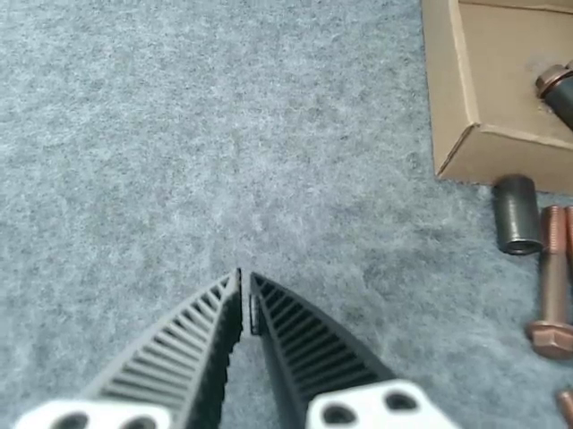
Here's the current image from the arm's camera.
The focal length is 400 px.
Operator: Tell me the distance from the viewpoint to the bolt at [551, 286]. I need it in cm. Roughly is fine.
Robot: Depth: 16 centimetres.
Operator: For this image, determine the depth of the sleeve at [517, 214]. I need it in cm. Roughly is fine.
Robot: I'd say 18 centimetres.
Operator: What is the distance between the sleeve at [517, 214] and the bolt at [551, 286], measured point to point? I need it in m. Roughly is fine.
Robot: Best guess: 0.03 metres.
